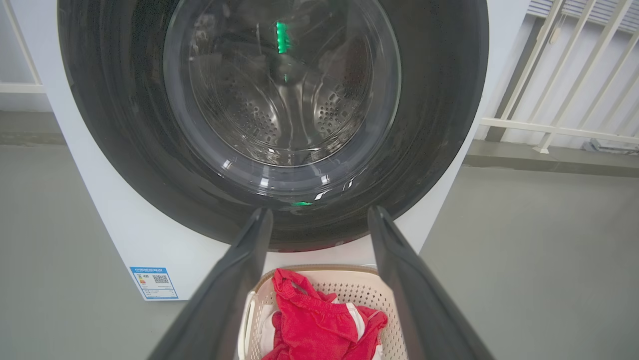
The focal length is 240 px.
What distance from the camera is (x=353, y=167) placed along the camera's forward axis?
0.41 meters

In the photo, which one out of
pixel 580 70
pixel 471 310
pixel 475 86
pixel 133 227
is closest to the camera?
pixel 475 86

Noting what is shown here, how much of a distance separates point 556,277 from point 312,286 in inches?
36.06

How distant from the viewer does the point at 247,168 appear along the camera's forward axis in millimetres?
398

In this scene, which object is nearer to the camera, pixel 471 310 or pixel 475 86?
pixel 475 86

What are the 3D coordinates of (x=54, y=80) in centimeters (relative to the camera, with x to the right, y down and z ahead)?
(-31.2, -13.2, 26.4)

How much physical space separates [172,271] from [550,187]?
182.6 cm

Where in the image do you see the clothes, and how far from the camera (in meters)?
(319, 322), 0.453 meters

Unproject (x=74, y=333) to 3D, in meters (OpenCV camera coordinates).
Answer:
(-0.468, 0.268, 0.432)

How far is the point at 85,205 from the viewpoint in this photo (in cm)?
67.8

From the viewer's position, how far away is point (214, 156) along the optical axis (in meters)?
0.37

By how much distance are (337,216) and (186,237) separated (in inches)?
10.85

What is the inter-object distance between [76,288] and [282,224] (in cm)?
49.9

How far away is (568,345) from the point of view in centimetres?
60.7

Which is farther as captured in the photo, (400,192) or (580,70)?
(580,70)

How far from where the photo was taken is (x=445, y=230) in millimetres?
925

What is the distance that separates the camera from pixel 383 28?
300 millimetres

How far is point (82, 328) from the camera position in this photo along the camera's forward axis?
44.1 centimetres
